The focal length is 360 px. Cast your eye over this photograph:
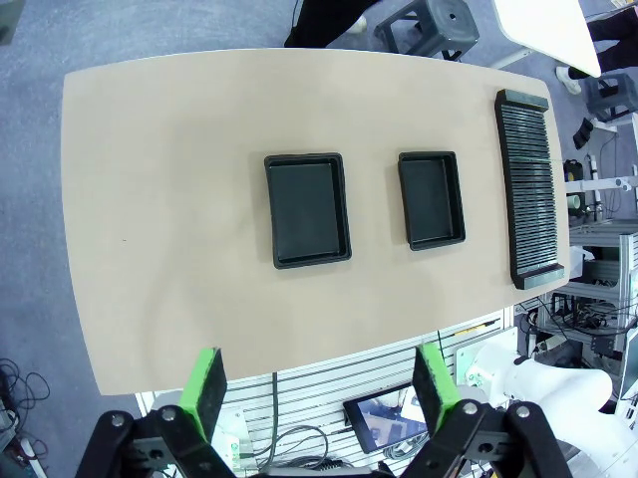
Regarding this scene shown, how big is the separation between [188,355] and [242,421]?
0.271 meters

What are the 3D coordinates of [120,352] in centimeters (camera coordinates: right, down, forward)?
(-35.2, 19.3, 54.5)

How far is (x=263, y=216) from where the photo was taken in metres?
0.613

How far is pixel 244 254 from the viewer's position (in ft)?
1.989

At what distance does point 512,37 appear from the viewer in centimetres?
78.9

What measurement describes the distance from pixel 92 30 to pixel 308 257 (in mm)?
1519

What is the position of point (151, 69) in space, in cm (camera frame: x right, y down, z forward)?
(-30.1, -31.0, 53.9)

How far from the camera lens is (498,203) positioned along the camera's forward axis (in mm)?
769

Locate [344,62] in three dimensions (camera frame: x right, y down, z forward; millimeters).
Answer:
(49, -356, 644)

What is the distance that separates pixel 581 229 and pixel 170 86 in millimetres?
2217

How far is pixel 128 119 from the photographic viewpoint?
533 millimetres

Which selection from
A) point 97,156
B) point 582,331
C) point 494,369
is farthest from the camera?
point 582,331

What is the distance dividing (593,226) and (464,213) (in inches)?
66.59

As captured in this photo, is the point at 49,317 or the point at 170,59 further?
the point at 49,317

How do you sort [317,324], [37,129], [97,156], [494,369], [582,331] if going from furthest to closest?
[582,331] > [37,129] > [494,369] > [317,324] > [97,156]

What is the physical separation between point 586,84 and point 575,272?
71.22 inches

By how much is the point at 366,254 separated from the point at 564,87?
2.583 m

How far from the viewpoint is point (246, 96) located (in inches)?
23.35

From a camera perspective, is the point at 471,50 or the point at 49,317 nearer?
the point at 49,317

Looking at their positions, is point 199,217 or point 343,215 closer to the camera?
point 199,217

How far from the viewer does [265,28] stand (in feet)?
4.716

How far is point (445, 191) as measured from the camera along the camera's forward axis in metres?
0.721

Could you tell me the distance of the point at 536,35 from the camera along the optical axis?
2.689 feet
